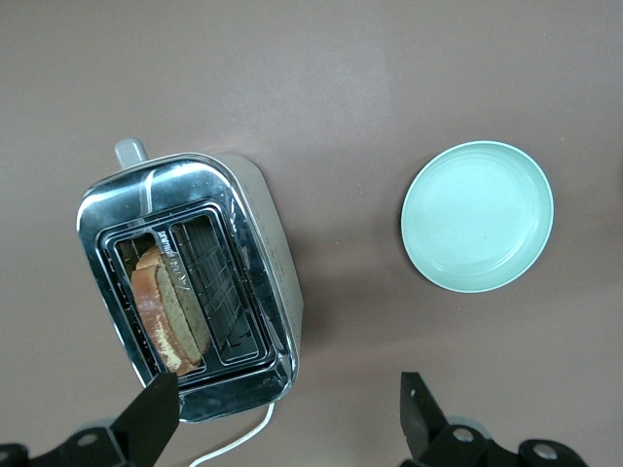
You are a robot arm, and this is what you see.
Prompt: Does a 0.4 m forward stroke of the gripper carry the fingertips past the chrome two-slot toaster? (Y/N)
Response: Y

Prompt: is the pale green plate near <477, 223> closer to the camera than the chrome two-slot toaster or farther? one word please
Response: farther

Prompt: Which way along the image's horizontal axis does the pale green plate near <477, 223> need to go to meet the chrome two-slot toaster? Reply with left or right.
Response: left

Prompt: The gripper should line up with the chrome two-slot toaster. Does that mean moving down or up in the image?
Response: up

